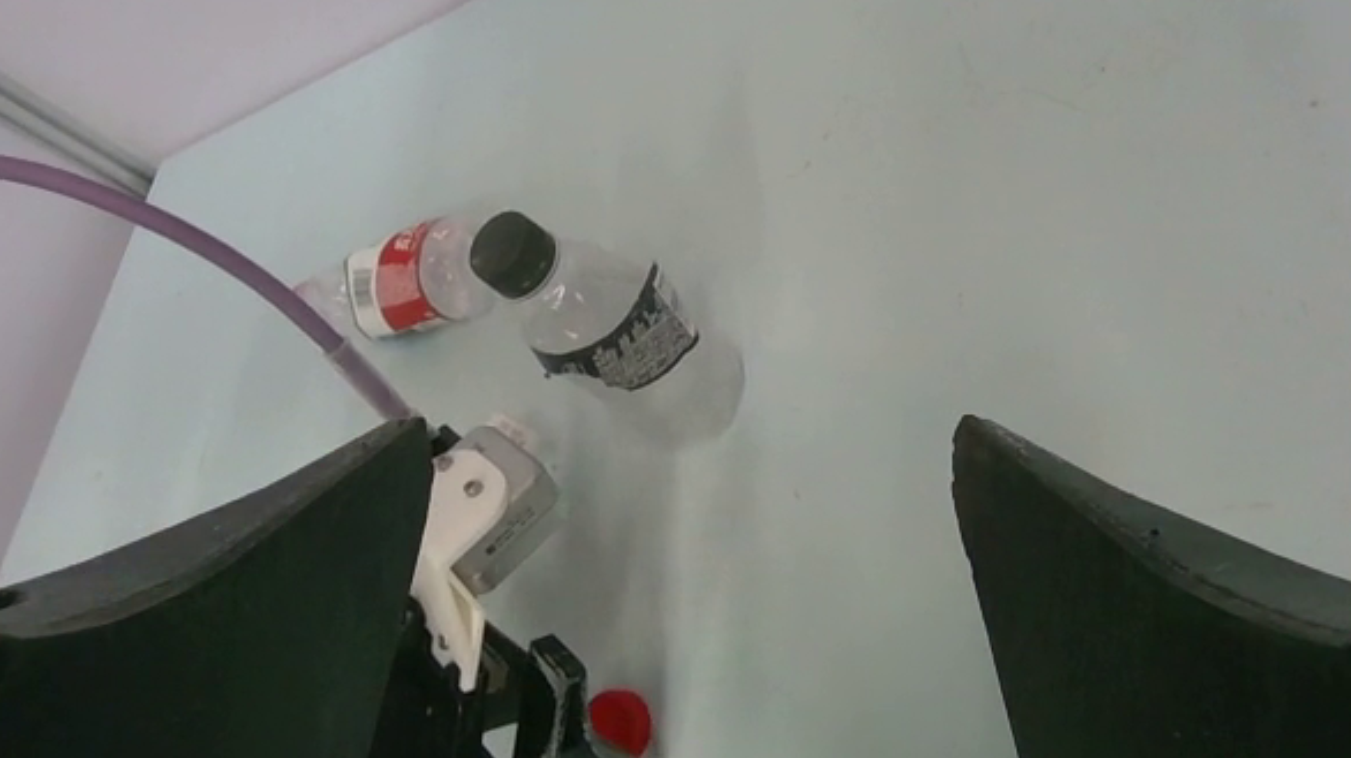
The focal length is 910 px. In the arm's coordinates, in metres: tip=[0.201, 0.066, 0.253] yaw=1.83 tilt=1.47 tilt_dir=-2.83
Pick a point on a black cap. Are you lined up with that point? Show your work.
Black cap: at (512, 252)
Where the gripper would land if it went straight down: (1034, 692)
Offset right in the image ≈ -0.124 m
Offset up in the image ≈ 0.141 m
Image right, in the arm's axes = (cos(yaw), sin(yaw)) = (cos(1.83), sin(1.83)) = (-0.256, 0.967)
Image up, in the arm's axes = (-sin(yaw), cos(yaw)) = (-0.967, -0.256)
Move = offset right * image right + offset up * image up = -0.124 * (-0.256, 0.967) + 0.141 * (-0.967, -0.256) = (-0.105, -0.156) m
Target = tip + move = (0.201, 0.066) + (-0.105, -0.156) = (0.096, -0.090) m
Distance to move = sqrt((-0.105)^2 + (-0.156)^2) = 0.188 m
Lined up (within 0.02 m)? 0.188 >= 0.02, so no
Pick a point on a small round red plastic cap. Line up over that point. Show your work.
Small round red plastic cap: at (621, 715)
Where the gripper would land if it went straight down: (1034, 692)
Offset right in the image ≈ -0.174 m
Offset up in the image ≈ 0.007 m (measured in the arm's xy plane; from this camera angle, the point appears below the landing spot)
Image right, in the arm's axes = (cos(yaw), sin(yaw)) = (cos(1.83), sin(1.83)) = (-0.256, 0.967)
Image up, in the arm's axes = (-sin(yaw), cos(yaw)) = (-0.967, -0.256)
Move = offset right * image right + offset up * image up = -0.174 * (-0.256, 0.967) + 0.007 * (-0.967, -0.256) = (0.038, -0.170) m
Target = tip + move = (0.201, 0.066) + (0.038, -0.170) = (0.239, -0.104) m
Distance to move = sqrt(0.038^2 + (-0.170)^2) = 0.174 m
Lined up already (within 0.02 m)? 0.174 >= 0.02, so no
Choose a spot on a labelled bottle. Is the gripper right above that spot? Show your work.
Labelled bottle: at (605, 323)
Where the gripper would land if it went straight down: (1034, 692)
Offset right in the image ≈ -0.113 m
Offset up in the image ≈ 0.130 m
Image right, in the arm's axes = (cos(yaw), sin(yaw)) = (cos(1.83), sin(1.83)) = (-0.256, 0.967)
Image up, in the arm's axes = (-sin(yaw), cos(yaw)) = (-0.967, -0.256)
Move = offset right * image right + offset up * image up = -0.113 * (-0.256, 0.967) + 0.130 * (-0.967, -0.256) = (-0.097, -0.143) m
Target = tip + move = (0.201, 0.066) + (-0.097, -0.143) = (0.104, -0.077) m
Distance to move = sqrt((-0.097)^2 + (-0.143)^2) = 0.173 m
Lined up (within 0.02 m)? 0.173 >= 0.02, so no
